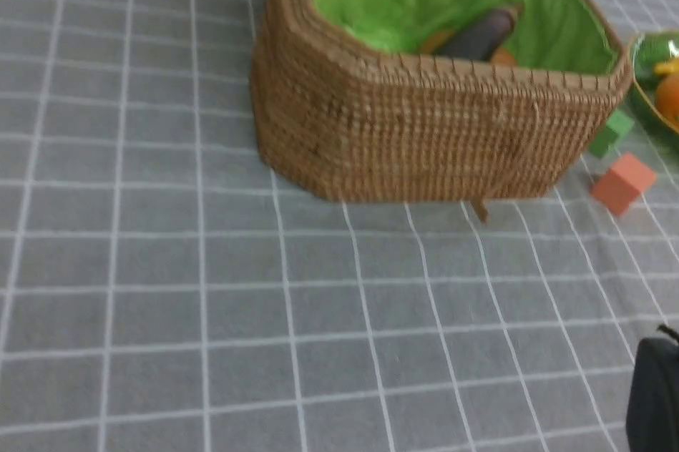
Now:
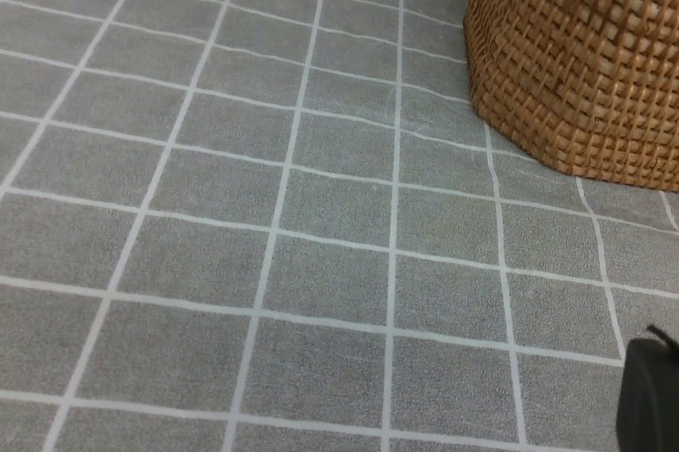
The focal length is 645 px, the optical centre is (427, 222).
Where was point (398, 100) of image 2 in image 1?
[198, 161]
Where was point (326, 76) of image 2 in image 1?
[137, 150]
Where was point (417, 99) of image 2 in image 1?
[214, 157]
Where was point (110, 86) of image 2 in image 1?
out of view
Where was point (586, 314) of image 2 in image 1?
[344, 307]
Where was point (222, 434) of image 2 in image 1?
[97, 433]
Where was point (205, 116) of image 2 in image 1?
[44, 204]
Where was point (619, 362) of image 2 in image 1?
[365, 336]
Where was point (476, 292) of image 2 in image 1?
[266, 305]
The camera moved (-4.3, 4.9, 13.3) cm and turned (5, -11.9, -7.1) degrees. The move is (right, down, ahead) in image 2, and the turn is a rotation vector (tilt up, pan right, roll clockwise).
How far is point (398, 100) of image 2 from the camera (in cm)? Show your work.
Match in image 1: (198, 161)
Lens distortion: small
Without the rotation = (198, 161) rotated by (-5, 11.9, 7.1) degrees = (346, 201)
Parallax in y = 201 - 100 = 101 px
Pixels from centre = 201 - 222 = -21 px
Depth = (focal length * move down - pixels from centre * move ahead) / parallax = (645 * 4.9 - (-21) * 13.3) / 101 = (3160.5 - (-279.3)) / 101 = 3439.8 / 101 = 34.1 cm
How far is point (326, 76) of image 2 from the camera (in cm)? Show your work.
Match in image 1: (137, 150)
Lens distortion: small
Without the rotation = (137, 150) rotated by (-5, 11.9, 7.1) degrees = (294, 185)
Parallax in y = 185 - 76 = 109 px
Pixels from centre = 185 - 222 = -37 px
Depth = (focal length * move down - pixels from centre * move ahead) / parallax = (645 * 4.9 - (-37) * 13.3) / 109 = (3160.5 - (-492.1)) / 109 = 3652.6 / 109 = 33.5 cm
